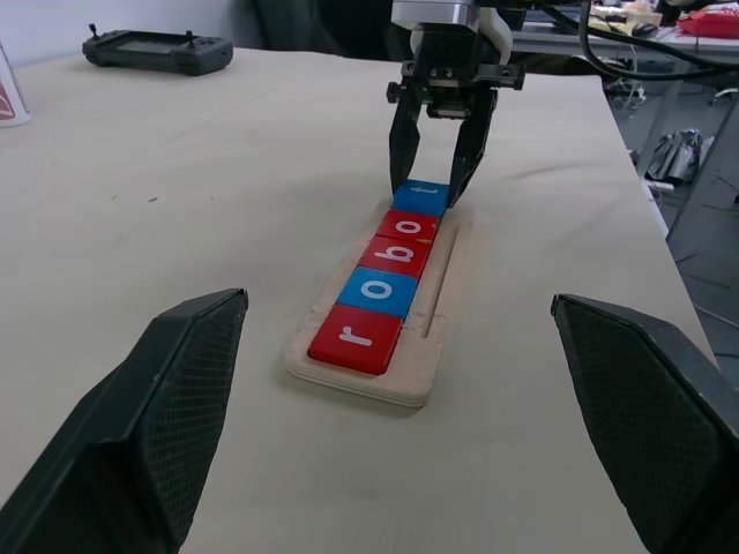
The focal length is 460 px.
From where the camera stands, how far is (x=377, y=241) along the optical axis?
26.1 cm

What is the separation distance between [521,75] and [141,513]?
0.296 m

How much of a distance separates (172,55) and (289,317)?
0.529m

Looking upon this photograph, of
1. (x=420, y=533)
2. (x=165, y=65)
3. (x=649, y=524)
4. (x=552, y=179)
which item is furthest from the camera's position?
(x=165, y=65)

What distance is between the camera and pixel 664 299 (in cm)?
24.9

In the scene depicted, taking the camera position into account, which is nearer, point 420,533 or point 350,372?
point 420,533

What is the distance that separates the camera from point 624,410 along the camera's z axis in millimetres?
74

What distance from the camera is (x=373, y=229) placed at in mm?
285

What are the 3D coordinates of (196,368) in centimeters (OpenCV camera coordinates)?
(-2.8, 1.4, 7.2)

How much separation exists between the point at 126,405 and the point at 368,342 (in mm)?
142

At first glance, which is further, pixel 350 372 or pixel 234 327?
pixel 350 372

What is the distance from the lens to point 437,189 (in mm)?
314

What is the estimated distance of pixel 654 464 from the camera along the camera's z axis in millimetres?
67

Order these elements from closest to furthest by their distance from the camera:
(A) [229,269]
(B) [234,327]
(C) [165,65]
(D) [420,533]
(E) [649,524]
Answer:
(E) [649,524] → (B) [234,327] → (D) [420,533] → (A) [229,269] → (C) [165,65]

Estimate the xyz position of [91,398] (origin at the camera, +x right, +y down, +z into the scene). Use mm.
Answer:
(-38, 16, 60)

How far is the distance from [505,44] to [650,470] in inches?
11.20

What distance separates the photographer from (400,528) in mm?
145

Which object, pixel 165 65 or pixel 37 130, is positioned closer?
pixel 37 130

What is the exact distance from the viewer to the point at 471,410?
0.186 metres

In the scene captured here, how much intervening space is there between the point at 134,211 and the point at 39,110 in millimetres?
311

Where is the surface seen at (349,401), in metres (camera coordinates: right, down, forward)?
(-0.009, 0.051, 0.189)

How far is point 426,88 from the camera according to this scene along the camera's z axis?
29.1cm

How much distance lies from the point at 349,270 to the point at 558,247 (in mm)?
136
